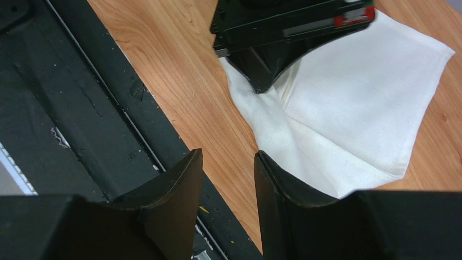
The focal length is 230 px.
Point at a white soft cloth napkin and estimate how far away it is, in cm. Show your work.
Position in the image: (334, 120)
Endpoints: (255, 135), (439, 80)
Size in pixels = sqrt((439 - 255)**2 + (135 - 80)**2) = 192 px
True size ~ 22.2 cm
Depth = focal length * true size / size in pixels = 230 * 22.2 / 192 = 26.6 cm
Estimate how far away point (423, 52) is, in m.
0.263
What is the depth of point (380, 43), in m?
0.261
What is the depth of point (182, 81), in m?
0.254
